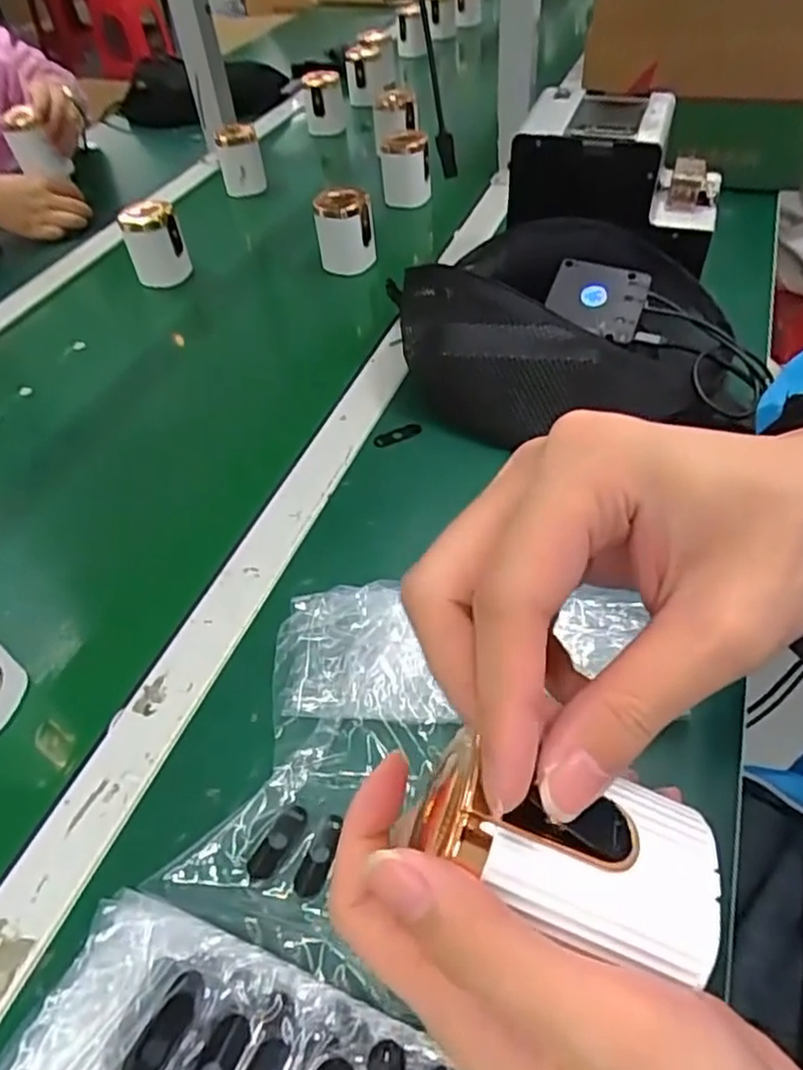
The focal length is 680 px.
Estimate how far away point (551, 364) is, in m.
0.53
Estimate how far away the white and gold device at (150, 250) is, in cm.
76.6
